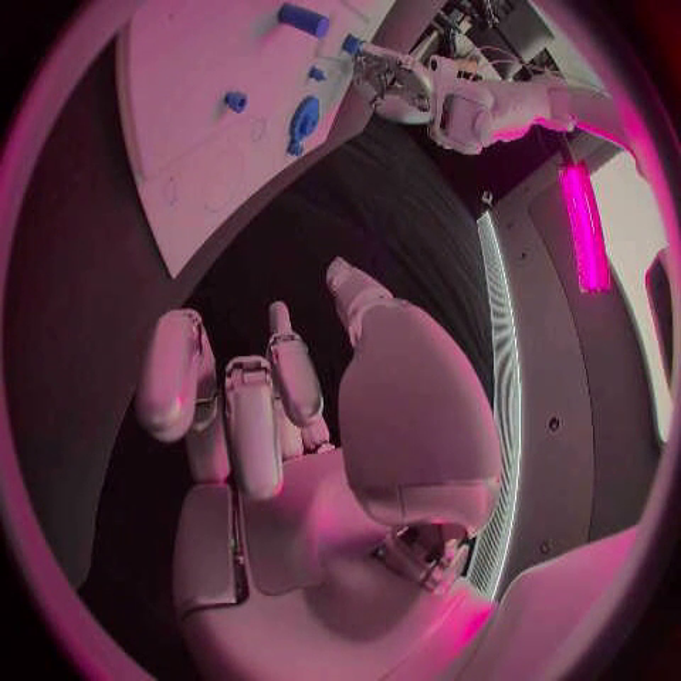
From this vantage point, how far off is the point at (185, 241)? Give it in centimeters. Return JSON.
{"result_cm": 15.7}
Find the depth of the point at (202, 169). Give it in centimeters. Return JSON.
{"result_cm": 12.3}
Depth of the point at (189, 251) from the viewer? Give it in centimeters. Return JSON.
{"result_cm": 17.3}
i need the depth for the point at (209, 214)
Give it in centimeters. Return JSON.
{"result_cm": 17.3}
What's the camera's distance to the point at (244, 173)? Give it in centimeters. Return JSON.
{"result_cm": 18.9}
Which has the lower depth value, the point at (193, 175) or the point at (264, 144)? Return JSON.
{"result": "point at (193, 175)"}
